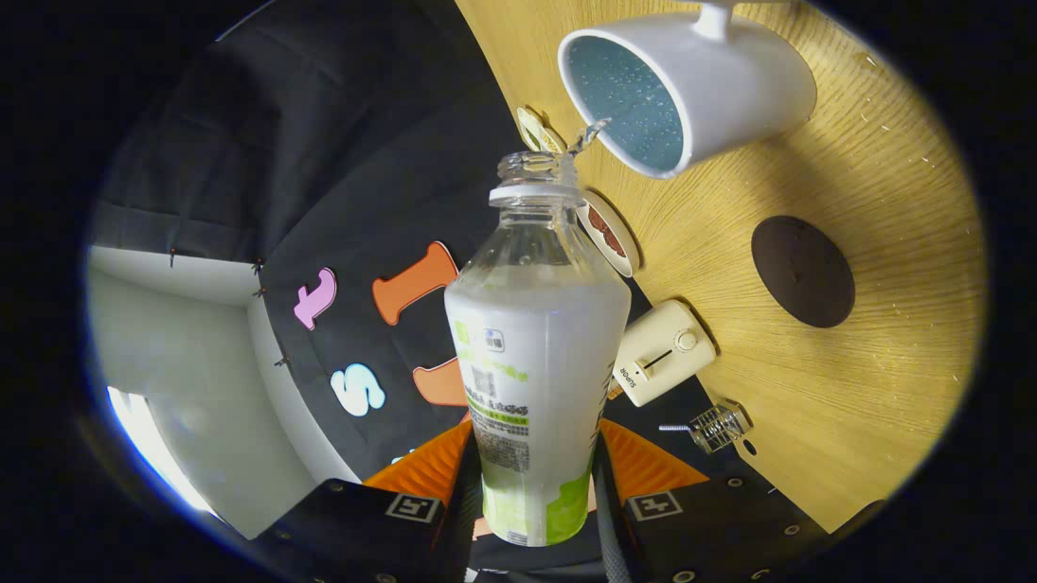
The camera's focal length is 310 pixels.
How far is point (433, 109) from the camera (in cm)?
83.7
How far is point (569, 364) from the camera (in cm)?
8.4
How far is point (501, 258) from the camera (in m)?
0.089
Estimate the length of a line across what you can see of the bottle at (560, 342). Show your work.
True size ≈ 5.1 cm
Edges: (459, 362), (622, 331)
Size in the image = √((622 - 459)² + (362 - 331)²) = 166 px
